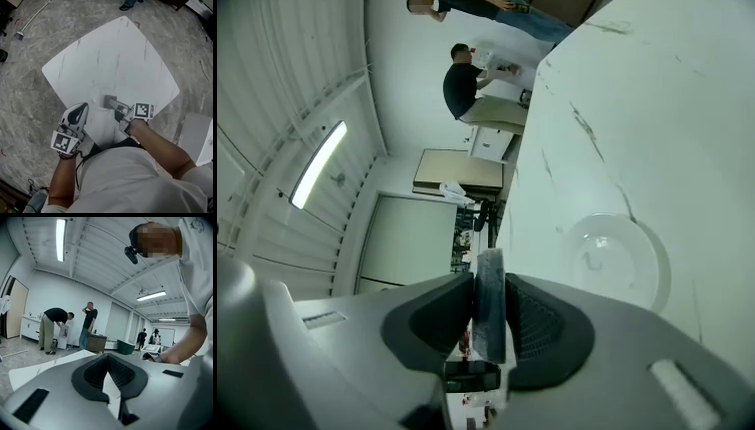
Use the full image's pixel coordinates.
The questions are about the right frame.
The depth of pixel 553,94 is 12.2 in.
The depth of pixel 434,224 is 135.7 in.
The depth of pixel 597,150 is 7.6 in.
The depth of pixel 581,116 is 8.7 in.
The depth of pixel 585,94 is 8.2 in.
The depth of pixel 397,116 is 99.3 in.
